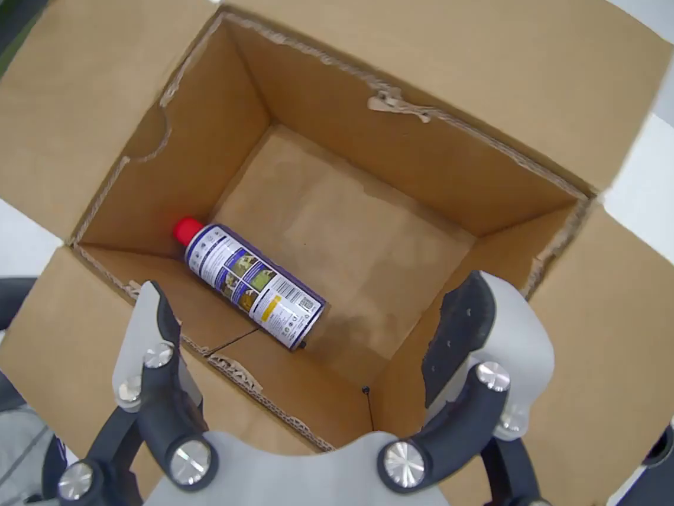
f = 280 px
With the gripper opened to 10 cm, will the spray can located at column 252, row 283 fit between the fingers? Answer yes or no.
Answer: yes
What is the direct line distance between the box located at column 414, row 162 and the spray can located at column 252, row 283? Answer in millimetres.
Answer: approximately 194 mm
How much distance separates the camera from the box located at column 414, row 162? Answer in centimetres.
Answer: approximately 25.3 cm
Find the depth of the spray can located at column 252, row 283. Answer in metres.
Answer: approximately 0.289 m
